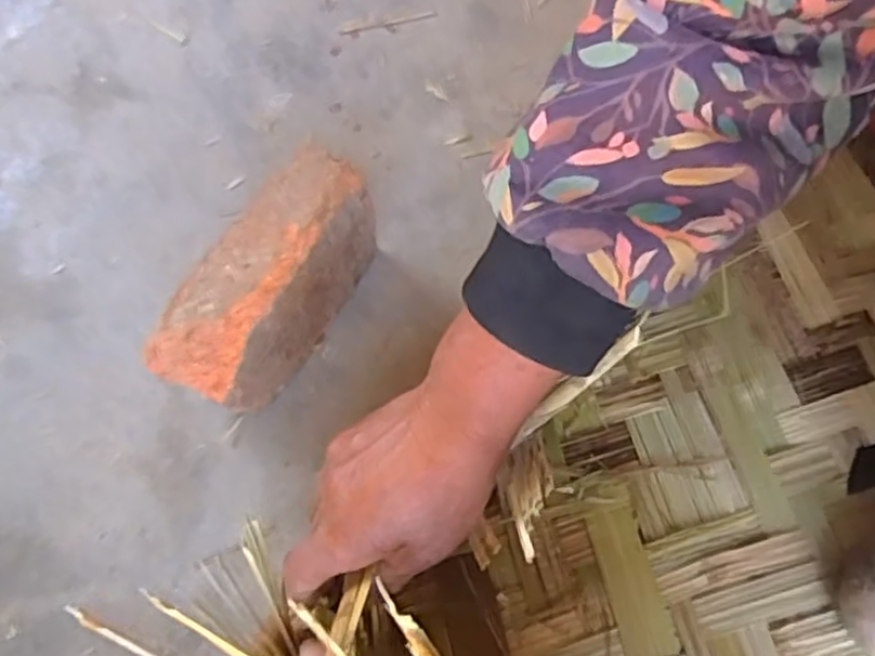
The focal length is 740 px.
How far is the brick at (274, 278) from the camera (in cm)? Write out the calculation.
Opposite edges: (351, 162), (173, 383)
Actual size ≈ 18.0 cm
Size in the image = √((351 - 173)² + (383 - 162)²) = 284 px
Depth = focal length × actual size / size in the image = 740 × 18.0 / 284 = 46.9 cm
